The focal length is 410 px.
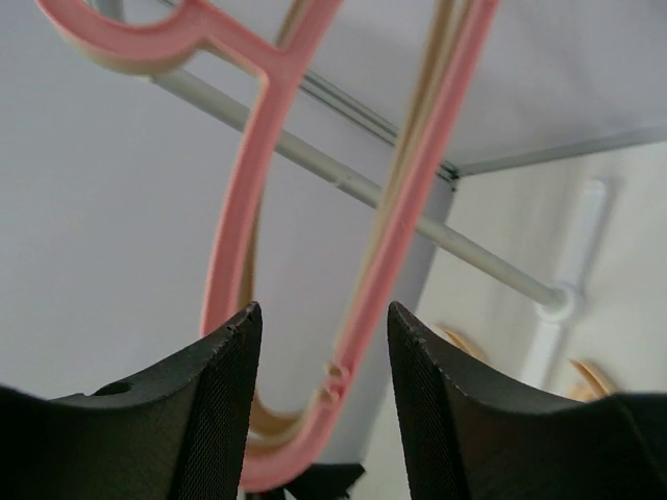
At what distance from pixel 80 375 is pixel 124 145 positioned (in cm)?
36.2

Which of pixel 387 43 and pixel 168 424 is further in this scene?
pixel 387 43

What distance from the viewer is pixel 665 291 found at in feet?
1.503

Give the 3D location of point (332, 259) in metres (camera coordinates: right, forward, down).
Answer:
(-0.001, 0.799, 0.013)

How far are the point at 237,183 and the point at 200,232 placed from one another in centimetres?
52.0

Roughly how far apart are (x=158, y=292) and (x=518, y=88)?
0.633 metres

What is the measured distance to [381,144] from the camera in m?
0.837

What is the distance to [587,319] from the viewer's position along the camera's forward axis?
1.703 feet

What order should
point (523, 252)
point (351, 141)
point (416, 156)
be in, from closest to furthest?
point (416, 156), point (523, 252), point (351, 141)

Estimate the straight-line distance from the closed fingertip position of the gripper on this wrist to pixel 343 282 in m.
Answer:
0.664

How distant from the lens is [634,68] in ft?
1.563

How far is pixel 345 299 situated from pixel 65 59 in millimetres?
605

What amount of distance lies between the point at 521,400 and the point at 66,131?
2.347 feet

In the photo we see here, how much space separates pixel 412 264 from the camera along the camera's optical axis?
34.23 inches

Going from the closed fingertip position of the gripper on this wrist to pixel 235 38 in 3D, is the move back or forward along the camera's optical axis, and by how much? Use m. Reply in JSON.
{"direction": "forward", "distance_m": 0.051}

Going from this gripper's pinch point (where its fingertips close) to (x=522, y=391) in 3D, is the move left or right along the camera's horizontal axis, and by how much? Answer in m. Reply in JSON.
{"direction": "right", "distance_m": 0.039}

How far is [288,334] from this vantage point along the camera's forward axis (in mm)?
765

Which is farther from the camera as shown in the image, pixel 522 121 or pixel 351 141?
pixel 351 141

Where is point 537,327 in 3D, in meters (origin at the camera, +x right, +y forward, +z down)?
(0.286, 0.568, 0.104)

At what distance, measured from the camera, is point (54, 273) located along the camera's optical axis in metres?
0.603

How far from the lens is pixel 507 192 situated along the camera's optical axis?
0.727m

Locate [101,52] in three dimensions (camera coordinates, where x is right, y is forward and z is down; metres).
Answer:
(-0.105, 0.183, -0.091)

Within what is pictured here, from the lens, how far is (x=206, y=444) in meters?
0.081

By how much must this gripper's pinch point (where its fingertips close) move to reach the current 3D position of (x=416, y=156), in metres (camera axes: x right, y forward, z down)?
(0.055, 0.101, -0.079)

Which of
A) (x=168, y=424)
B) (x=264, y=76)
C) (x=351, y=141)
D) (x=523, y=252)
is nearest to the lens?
(x=168, y=424)

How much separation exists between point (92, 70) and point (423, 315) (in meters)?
0.688

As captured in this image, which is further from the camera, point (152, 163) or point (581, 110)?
point (152, 163)
